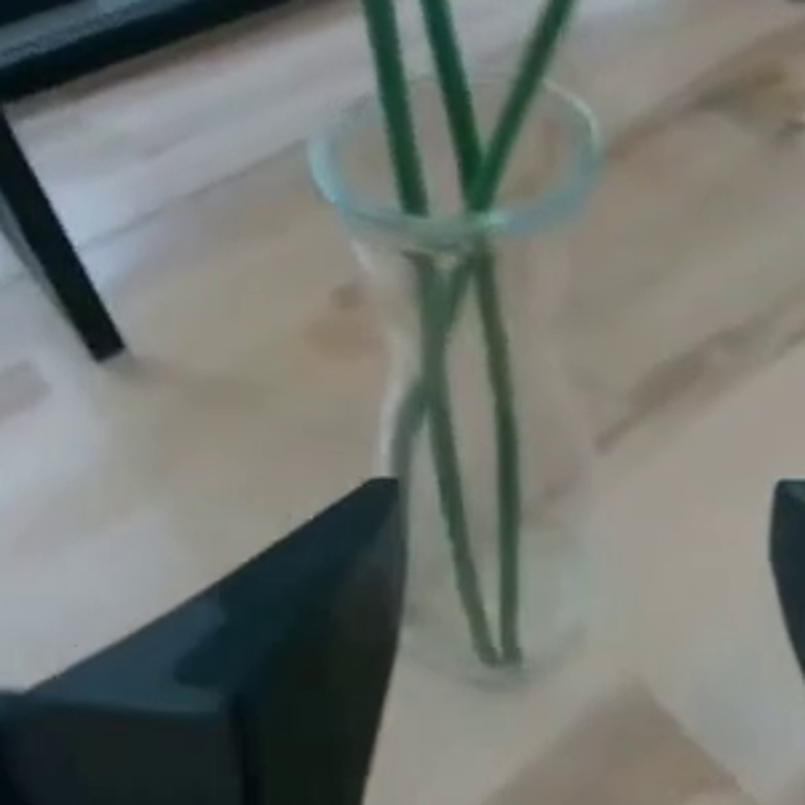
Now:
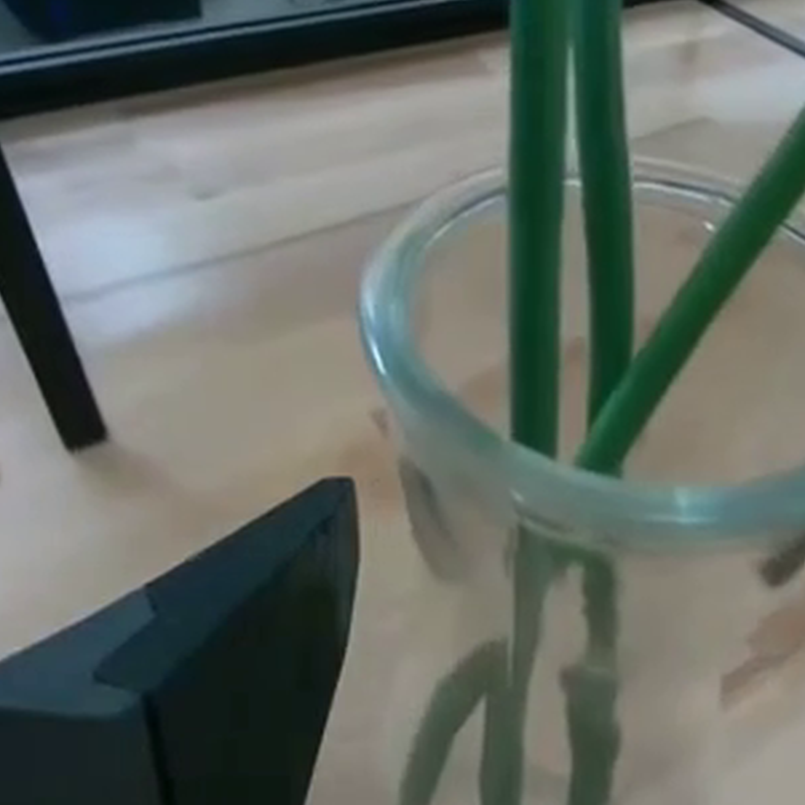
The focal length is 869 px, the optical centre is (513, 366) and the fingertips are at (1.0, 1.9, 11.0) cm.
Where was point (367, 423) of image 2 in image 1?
[331, 303]
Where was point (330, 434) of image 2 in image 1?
[303, 317]
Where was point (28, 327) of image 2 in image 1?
[54, 264]
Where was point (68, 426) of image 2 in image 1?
[98, 342]
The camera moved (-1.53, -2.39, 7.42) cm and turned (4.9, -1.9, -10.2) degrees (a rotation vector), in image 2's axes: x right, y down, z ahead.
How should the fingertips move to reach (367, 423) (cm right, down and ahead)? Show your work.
Match in image 1: (331, 303)
Lens distortion: small
Without the rotation = (331, 303) rotated by (-4.9, 1.9, 10.2) degrees = (369, 349)
Shift in y = 349 - 423 = -74 px
Pixels from centre = 349 - 366 = -17 px
Depth = (focal length * move down - pixels from centre * move ahead) / shift = (869 * (-2.39) - (-17) * 7.42) / (-74) = (-2076.91 - (-126.14)) / (-74) = -1950.77 / (-74) = 26.4 cm
Right of the camera = (x - centre x) * depth / focal length = (367 - 513) * 26.4 / 869 = -4.4 cm
Down from the camera = (y - centre y) * depth / focal length = (423 - 366) * 26.4 / 869 = 1.7 cm
From the fingertips = (right, down, depth) - fingertips = (-4.4, 1.7, 26.4) - (1.0, 1.9, 11.0) = (-5.4, -0.2, 15.4) cm
Is that point where the fingertips would close? no
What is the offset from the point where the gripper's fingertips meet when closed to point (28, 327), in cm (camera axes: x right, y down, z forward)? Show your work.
Match in image 1: (54, 264)
Lens distortion: small
Without the rotation = (54, 264) rotated by (-4.9, 1.9, 10.2) degrees = (112, 265)
Shift in x = 112 - 28 = 84 px
Pixels from centre = 112 - 513 = -401 px
Depth = (focal length * move right - pixels from centre * move ahead) / shift = (869 * (-1.53) - (-401) * 7.42) / 84 = (-1329.57 - (-2975.42)) / 84 = 1645.85 / 84 = 19.6 cm
Right of the camera ~ -11.1 cm
Down from the camera ~ -0.9 cm
From the fingertips = (right, down, depth) - fingertips = (-11.1, -0.9, 19.6) - (1.0, 1.9, 11.0) = (-12.1, -2.8, 8.6) cm
Is that point where the fingertips would close? no
